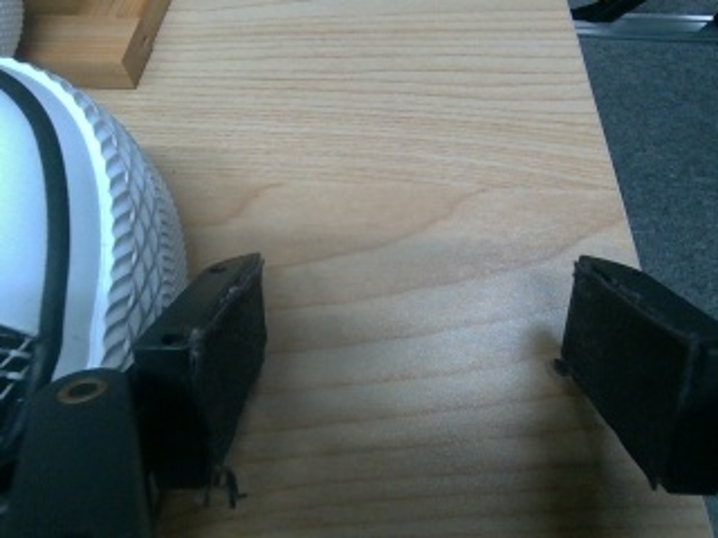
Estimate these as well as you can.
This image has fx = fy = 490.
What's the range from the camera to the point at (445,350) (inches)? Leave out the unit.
4.3
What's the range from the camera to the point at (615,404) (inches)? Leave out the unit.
3.1
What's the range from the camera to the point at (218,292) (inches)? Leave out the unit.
3.0
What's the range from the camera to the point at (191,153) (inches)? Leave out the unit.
5.4
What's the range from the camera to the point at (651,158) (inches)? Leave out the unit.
36.7
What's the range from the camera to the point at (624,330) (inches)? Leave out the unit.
3.0
